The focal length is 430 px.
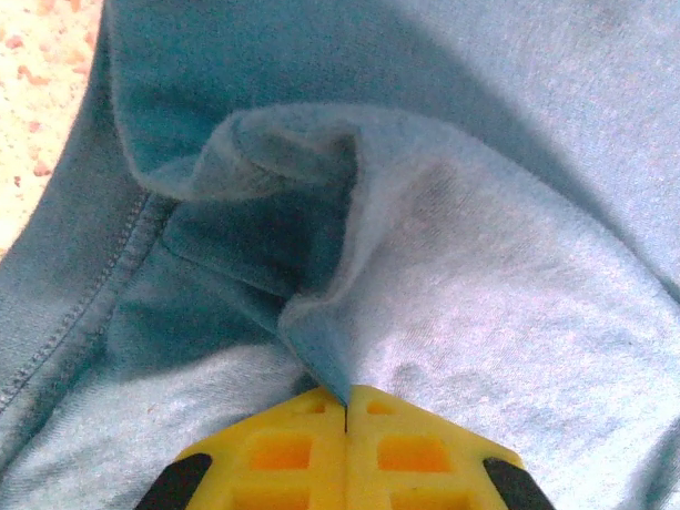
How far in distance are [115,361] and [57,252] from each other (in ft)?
0.09

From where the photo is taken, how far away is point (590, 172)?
117 millimetres

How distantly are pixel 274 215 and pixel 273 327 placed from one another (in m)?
0.03

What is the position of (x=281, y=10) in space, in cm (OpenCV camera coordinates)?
(-1.2, -5.1, 9.0)

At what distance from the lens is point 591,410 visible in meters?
0.14

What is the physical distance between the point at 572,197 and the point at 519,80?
3.6cm

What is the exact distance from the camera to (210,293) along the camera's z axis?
0.10 metres

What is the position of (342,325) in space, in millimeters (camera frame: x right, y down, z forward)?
(1, 17, 107)

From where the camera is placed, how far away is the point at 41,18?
8.2 cm

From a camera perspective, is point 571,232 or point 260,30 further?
point 571,232

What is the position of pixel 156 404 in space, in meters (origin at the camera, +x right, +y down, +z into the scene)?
(-0.044, 0.036, 0.103)

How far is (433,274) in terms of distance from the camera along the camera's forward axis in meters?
0.11

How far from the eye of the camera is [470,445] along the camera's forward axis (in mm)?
67

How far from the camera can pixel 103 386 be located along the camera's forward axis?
100 mm

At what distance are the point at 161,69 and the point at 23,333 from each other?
2.56 inches

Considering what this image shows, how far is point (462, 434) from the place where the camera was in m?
0.07

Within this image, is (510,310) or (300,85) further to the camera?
(510,310)

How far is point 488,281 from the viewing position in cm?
11.3

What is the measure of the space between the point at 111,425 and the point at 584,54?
148 mm

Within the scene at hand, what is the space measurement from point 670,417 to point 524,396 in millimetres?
63

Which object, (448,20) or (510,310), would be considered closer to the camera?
(448,20)
